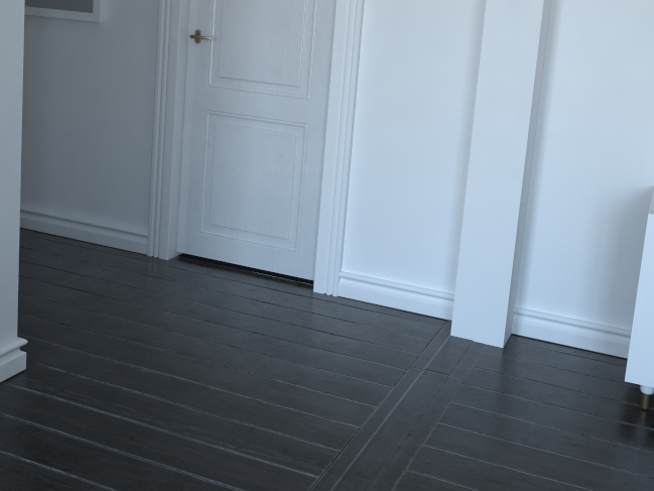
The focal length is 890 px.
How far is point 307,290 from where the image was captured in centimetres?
422

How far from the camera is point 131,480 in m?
2.59

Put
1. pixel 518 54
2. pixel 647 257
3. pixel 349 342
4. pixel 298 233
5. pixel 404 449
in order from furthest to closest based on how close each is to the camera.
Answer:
pixel 298 233
pixel 349 342
pixel 518 54
pixel 647 257
pixel 404 449

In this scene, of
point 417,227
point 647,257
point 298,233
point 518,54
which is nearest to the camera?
point 647,257

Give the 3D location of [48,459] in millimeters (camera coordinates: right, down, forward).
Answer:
(-806, 612, 2658)

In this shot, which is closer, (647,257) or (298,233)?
(647,257)

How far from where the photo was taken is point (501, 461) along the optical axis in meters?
2.86

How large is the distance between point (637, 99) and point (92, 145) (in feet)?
8.74

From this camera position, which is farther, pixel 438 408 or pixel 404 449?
pixel 438 408

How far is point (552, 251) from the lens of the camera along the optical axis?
12.4 feet

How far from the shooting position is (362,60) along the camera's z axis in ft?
12.8

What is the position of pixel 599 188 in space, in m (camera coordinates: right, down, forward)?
(1.11, -0.24, 3.64)

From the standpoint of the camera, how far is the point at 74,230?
15.4ft

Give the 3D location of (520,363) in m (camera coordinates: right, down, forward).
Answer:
(0.77, 0.46, 3.61)

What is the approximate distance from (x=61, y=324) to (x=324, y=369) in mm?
1086

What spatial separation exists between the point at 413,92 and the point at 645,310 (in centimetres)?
134

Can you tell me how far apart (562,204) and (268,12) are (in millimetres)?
1592

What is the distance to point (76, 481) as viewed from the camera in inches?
101

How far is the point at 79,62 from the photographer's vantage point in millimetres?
4463

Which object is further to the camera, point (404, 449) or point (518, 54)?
point (518, 54)

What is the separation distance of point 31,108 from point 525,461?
3.13 metres

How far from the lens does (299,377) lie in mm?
3319

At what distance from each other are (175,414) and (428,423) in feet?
2.74
